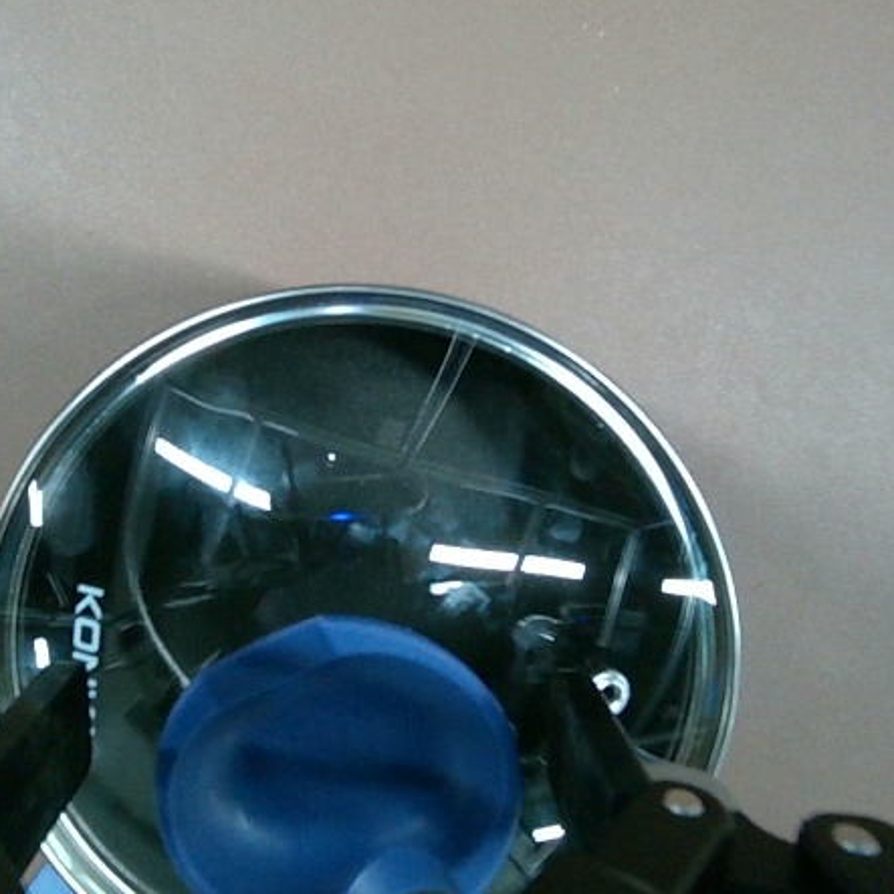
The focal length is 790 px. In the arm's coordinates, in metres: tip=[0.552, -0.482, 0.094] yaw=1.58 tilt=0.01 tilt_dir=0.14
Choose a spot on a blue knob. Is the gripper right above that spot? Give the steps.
Blue knob: at (333, 784)
Going straight down, the gripper lands at: (320, 714)
Gap right in the picture: about 0.005 m
Gap up in the picture: about 0.003 m
Picture right, in the arm's axes = (cos(yaw), sin(yaw)) = (cos(1.58), sin(1.58)) = (-0.009, 1.000)
Picture up, in the arm's axes = (-sin(yaw), cos(yaw)) = (-1.000, -0.009)
Move = gap right * picture right + gap up * picture up = 0.005 * (-0.009, 1.000) + 0.003 * (-1.000, -0.009) = (-0.003, 0.005) m
Goal = tip + move = (0.552, -0.482) + (-0.003, 0.005) = (0.549, -0.477) m
Length of the move = sqrt((-0.003)^2 + 0.005^2) = 0.006 m
Lined up (within 0.02 m)? 0.006 < 0.02, so yes
